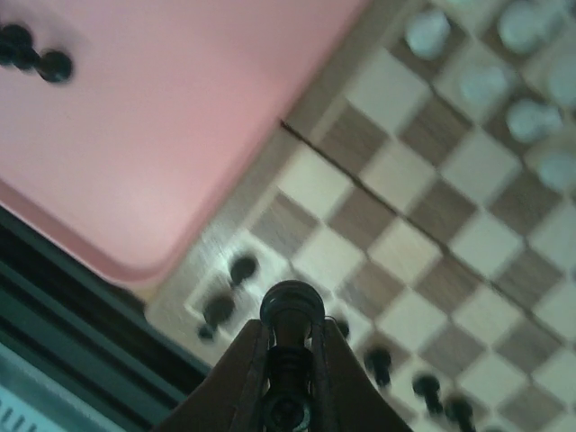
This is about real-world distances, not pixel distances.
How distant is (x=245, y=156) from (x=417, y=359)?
0.157m

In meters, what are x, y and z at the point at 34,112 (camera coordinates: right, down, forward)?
(-0.156, -0.063, 0.214)

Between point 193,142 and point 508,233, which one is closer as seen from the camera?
point 508,233

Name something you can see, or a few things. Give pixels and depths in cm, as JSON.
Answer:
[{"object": "pink tray", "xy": [181, 108], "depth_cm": 20.7}, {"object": "board", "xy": [423, 207], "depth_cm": 18.7}]

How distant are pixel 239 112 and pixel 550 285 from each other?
0.199 meters

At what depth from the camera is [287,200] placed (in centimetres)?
19.2

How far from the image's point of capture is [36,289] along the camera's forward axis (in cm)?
24.5

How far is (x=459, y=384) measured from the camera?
0.684 feet

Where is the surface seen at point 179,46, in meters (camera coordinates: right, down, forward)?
(-0.062, -0.097, 0.200)

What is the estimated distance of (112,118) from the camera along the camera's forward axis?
0.693ft

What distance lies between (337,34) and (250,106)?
61mm

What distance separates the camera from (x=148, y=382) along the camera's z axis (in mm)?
255

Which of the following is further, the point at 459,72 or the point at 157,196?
the point at 157,196

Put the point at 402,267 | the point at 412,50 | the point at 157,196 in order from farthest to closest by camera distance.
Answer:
the point at 157,196 > the point at 402,267 > the point at 412,50

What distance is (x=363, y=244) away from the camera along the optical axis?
194 mm

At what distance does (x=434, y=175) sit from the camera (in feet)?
0.601

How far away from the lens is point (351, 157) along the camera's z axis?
18.5cm

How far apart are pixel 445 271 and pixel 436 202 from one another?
0.130 ft
